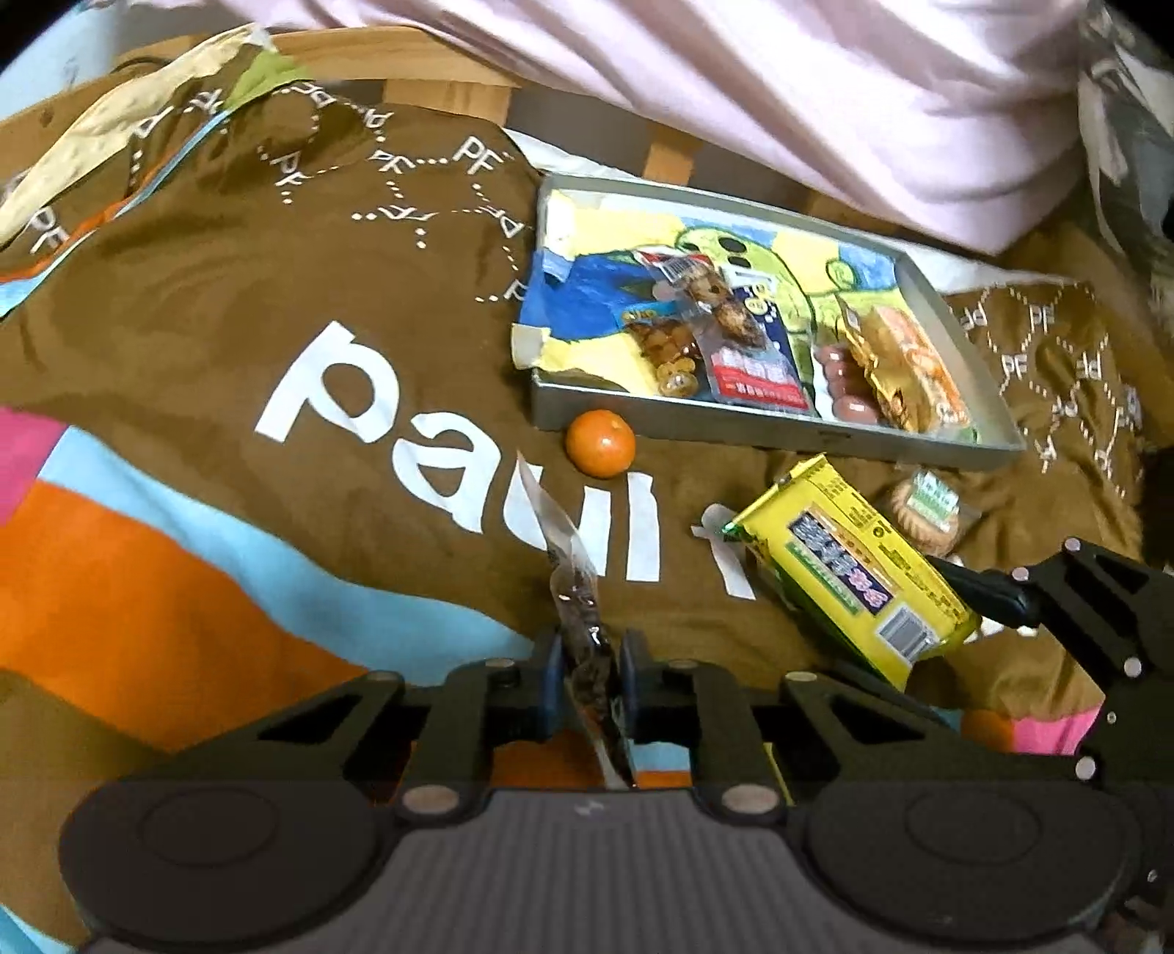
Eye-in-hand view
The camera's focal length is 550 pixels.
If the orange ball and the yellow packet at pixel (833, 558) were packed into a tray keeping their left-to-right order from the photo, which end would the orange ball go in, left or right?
left
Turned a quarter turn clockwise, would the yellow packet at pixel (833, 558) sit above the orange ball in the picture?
no
